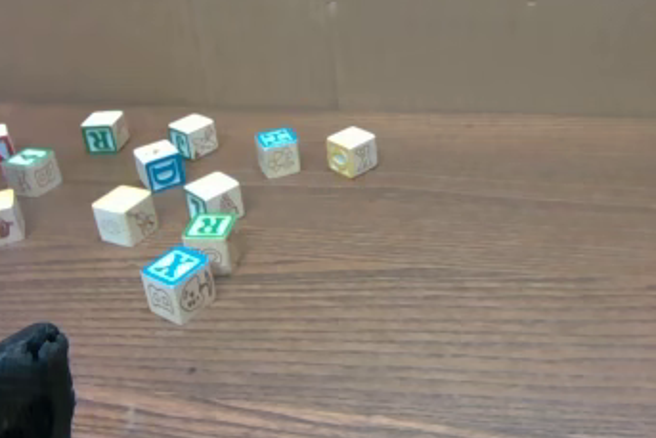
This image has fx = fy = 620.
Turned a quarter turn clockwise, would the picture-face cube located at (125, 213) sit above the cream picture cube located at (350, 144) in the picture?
yes
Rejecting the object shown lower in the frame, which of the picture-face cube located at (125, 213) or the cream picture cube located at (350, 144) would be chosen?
the cream picture cube
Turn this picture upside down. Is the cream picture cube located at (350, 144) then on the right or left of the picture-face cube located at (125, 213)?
left
